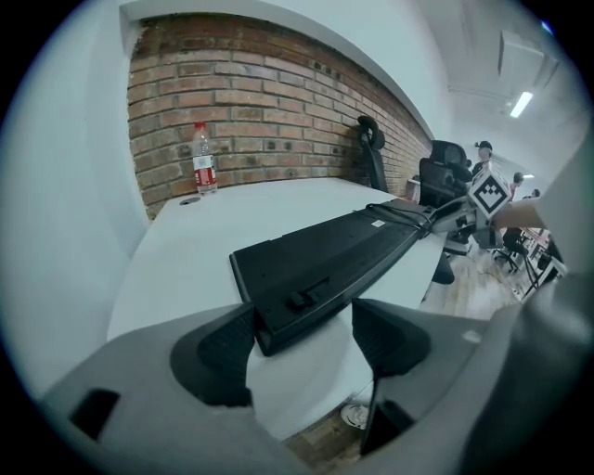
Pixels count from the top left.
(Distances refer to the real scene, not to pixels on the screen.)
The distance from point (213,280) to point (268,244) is 0.08 m.
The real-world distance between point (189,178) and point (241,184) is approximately 0.19 m.
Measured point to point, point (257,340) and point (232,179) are 0.53 m apart.
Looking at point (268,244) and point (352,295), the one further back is point (268,244).
